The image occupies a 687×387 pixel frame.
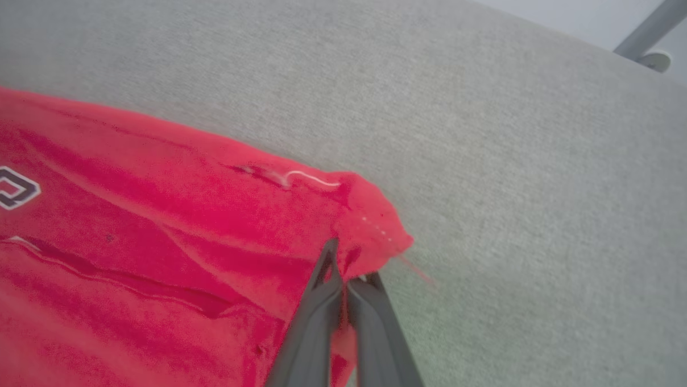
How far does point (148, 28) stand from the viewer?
21.9 cm

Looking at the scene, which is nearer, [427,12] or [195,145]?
[195,145]

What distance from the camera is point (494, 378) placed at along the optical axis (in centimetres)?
15.2

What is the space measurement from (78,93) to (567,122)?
14.36 inches

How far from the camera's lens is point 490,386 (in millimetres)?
151

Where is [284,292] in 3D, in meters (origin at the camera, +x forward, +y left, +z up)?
(0.142, 0.030, -0.051)

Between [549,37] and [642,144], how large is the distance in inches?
4.65

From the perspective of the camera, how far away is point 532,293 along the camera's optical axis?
0.166 m

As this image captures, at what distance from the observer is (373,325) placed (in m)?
0.068

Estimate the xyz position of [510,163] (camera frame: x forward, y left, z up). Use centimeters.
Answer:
(19.5, -11.5, 2.1)

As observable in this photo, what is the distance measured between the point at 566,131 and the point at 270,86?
8.70 inches

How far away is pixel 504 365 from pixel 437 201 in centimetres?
9.9

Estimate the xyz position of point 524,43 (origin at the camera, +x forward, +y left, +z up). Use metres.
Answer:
(0.243, -0.157, 0.130)

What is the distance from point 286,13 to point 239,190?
16.5 centimetres

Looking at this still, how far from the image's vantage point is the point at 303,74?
20.8 cm

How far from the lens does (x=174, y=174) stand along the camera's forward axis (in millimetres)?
161

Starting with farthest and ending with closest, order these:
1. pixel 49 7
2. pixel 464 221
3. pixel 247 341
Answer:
pixel 49 7, pixel 464 221, pixel 247 341

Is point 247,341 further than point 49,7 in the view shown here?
No

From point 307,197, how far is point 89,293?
12.7cm

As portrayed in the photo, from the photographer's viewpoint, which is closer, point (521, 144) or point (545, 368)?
point (545, 368)

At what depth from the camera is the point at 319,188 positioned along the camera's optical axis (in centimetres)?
15.7

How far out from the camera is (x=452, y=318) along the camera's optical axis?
0.524 ft

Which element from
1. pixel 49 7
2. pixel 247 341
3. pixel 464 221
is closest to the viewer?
pixel 247 341
